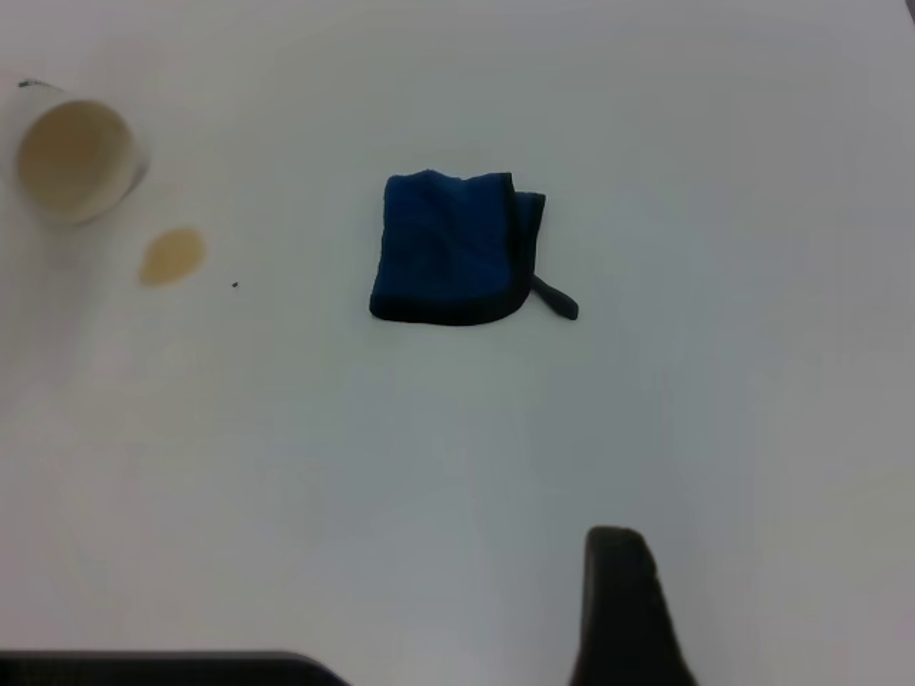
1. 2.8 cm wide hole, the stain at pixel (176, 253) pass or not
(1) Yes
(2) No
(2)
